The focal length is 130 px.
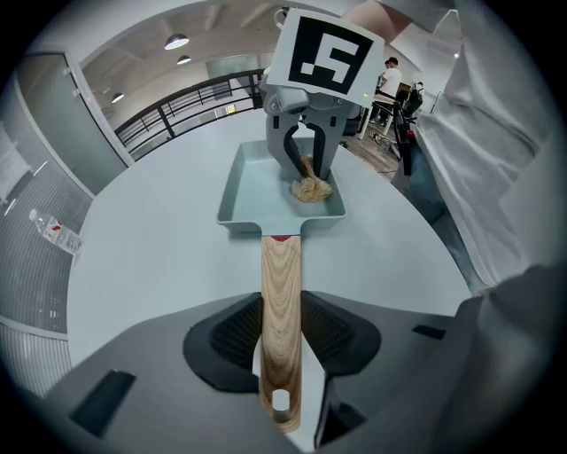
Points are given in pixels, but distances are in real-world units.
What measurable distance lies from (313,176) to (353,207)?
82 mm

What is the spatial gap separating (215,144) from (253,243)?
0.321 metres

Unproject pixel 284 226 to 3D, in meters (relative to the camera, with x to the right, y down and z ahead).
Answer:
(0.006, -0.001, 0.140)

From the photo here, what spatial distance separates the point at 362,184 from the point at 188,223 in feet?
1.049

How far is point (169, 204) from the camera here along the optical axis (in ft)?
0.727

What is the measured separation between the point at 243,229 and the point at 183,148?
1.257ft

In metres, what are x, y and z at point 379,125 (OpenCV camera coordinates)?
(2.144, -2.187, 2.016)

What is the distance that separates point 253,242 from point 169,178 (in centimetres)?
28.5

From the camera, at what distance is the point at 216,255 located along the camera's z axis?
0.553ft

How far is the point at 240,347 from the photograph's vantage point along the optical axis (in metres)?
0.067

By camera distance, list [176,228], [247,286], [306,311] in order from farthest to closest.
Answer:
[176,228] → [247,286] → [306,311]

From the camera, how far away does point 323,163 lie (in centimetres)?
17.1

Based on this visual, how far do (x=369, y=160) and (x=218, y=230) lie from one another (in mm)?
1914

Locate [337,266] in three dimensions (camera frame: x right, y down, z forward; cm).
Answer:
(7.3, 4.8, 15.4)

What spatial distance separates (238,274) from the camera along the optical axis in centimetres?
15.5

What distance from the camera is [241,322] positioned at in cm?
7.3

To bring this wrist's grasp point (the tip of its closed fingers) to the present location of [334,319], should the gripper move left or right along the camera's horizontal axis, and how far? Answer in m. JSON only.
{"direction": "right", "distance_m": 0.023}

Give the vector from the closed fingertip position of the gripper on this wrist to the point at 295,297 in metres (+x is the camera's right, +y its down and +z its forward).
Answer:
(0.006, 0.007, -0.003)

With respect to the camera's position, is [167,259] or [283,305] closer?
[283,305]

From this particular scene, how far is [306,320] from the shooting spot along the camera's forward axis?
9.5cm

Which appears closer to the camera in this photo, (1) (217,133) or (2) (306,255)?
(2) (306,255)

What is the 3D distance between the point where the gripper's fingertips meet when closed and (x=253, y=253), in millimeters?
74

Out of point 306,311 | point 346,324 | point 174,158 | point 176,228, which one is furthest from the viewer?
point 174,158

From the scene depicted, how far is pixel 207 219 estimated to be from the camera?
198 mm

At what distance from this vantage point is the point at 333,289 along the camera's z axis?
0.139 meters

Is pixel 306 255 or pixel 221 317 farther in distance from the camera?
pixel 306 255

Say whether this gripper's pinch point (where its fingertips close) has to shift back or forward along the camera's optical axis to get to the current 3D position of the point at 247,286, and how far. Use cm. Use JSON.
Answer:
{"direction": "forward", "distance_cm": 3.6}
